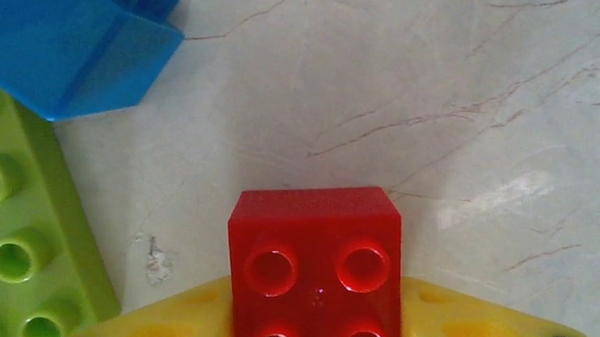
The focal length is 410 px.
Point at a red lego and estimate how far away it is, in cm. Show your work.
Position in the image: (316, 252)
Opposite edges: (233, 289), (399, 289)
Span in the image = 399 - 233 = 166 px
Real span ~ 3.1 cm
Depth = focal length * real span / span in the image = 410 * 3.1 / 166 = 7.7 cm
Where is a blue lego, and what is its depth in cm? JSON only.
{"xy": [82, 34], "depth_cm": 5.5}
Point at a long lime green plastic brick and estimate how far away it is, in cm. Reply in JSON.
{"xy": [49, 285], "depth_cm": 8.1}
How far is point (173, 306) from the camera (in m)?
0.075
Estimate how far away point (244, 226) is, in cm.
7.3
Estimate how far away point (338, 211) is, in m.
0.076
